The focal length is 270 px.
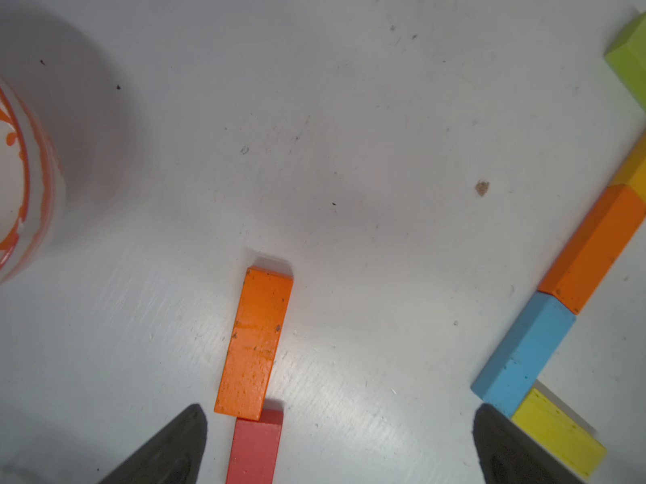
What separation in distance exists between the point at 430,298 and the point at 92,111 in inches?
9.68

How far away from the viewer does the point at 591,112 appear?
206 millimetres

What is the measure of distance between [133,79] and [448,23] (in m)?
0.207

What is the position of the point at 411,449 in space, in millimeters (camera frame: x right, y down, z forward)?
(67, 148, 199)

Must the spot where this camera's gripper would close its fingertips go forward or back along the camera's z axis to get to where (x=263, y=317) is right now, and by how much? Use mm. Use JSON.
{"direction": "forward", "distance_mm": 79}

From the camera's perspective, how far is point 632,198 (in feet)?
0.647

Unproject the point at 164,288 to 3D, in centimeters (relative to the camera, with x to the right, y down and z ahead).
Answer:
(-10.3, 2.9, 17.6)

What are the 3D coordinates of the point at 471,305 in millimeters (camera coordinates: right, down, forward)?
(111, 44, 200)

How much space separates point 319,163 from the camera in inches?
7.30

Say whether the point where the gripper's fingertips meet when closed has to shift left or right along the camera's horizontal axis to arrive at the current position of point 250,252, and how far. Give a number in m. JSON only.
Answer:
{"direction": "left", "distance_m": 0.049}

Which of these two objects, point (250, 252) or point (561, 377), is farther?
point (561, 377)

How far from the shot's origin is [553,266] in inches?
8.10

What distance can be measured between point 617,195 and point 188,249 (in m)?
0.306

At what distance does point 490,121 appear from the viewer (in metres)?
0.198

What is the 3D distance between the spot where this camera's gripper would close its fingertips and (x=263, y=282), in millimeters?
94

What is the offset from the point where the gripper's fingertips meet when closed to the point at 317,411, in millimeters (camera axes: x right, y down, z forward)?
(-5, 59, 97)

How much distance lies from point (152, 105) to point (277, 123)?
0.254ft

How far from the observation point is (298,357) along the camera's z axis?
187mm

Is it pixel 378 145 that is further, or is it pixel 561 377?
pixel 561 377

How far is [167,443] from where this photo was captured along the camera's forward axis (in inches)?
2.75

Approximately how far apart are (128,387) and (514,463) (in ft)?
0.694

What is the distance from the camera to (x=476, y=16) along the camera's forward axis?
194 millimetres

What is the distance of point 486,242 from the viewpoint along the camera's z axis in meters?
0.200

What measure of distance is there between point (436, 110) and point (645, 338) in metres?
0.249
